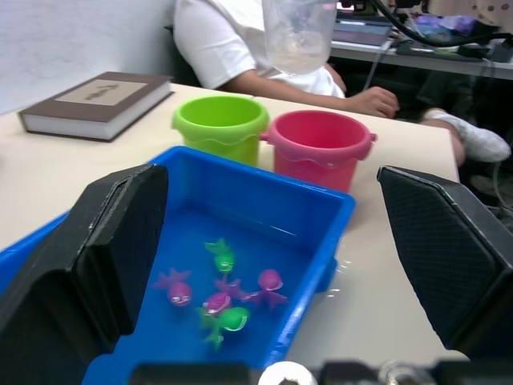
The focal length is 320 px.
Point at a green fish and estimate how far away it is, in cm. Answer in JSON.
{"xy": [225, 258], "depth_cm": 28.9}
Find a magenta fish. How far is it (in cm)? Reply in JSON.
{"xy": [179, 290], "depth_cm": 25.5}
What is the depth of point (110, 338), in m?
0.066
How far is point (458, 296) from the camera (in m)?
0.064
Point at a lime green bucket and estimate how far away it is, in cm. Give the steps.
Location: (223, 136)
Endpoints: (176, 110), (259, 134)
Span in pixels = sqrt((259 - 176)^2 + (134 - 110)^2) = 86 px
Real span ≈ 9.9 cm
Distance = focal length * real span / span in pixels = 320 * 9.9 / 86 = 36.8 cm
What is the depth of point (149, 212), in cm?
7.9
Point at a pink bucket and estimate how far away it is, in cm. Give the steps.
Location: (321, 154)
Endpoints: (267, 132), (363, 159)
Span in pixels = sqrt((363 - 267)^2 + (159 - 132)^2) = 100 px
Real span ≈ 10.4 cm
Distance = focal length * real span / span in pixels = 320 * 10.4 / 100 = 33.3 cm
